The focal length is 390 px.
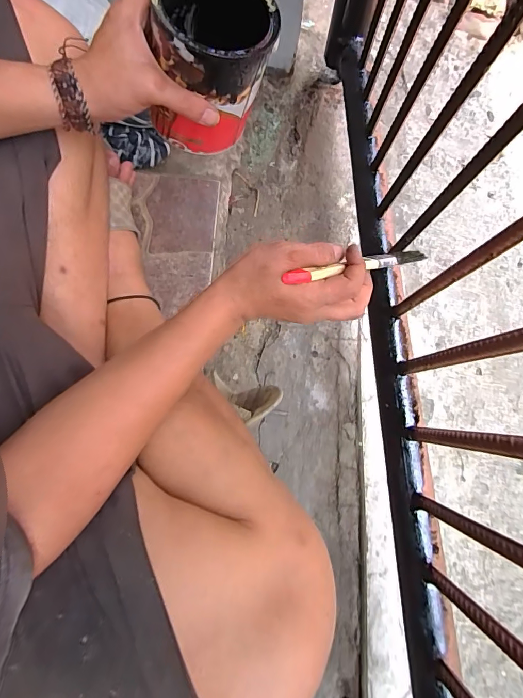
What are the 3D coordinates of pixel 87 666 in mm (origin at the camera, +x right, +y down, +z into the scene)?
(-100, 176, 295)

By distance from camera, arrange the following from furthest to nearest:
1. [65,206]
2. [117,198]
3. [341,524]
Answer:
[341,524]
[117,198]
[65,206]

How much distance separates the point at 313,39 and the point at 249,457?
2.815 ft

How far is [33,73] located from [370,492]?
578mm

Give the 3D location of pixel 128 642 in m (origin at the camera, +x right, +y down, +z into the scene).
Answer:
(-0.074, 0.160, 0.286)

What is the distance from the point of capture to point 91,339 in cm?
43.2

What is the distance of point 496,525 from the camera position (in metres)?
0.654

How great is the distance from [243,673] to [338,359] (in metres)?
0.361

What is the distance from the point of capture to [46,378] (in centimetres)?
36.1

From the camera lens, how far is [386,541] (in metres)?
0.570

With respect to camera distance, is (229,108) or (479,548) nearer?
(229,108)

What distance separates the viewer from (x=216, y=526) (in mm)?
312

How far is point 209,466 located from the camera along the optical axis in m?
0.338

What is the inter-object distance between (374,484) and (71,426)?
402mm

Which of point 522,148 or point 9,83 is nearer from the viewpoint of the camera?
point 9,83

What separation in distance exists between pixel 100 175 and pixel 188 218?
168 millimetres

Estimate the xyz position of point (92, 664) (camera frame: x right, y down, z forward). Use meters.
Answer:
(-0.096, 0.175, 0.294)

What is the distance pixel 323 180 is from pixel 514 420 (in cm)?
52.9

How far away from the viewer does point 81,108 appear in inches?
11.16

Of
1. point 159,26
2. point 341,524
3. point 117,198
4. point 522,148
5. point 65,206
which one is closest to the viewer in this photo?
point 159,26

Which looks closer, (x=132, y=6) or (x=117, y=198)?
(x=132, y=6)

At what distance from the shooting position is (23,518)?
0.917 ft

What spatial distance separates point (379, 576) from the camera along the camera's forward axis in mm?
558
